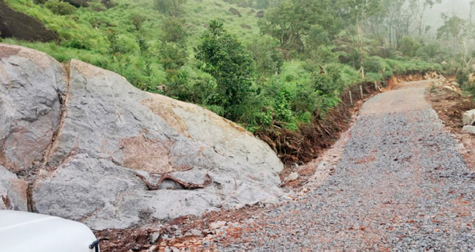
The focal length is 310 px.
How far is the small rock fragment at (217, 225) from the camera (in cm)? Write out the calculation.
Endpoints: (209, 227), (226, 222)
Actual size ~ 32.5 cm
Apparent size = sqrt((226 - 209)**2 + (227 - 222)**2) = 18 px
Distance = focal length * actual size / apparent size = 310 * 32.5 / 18 = 559.7 cm
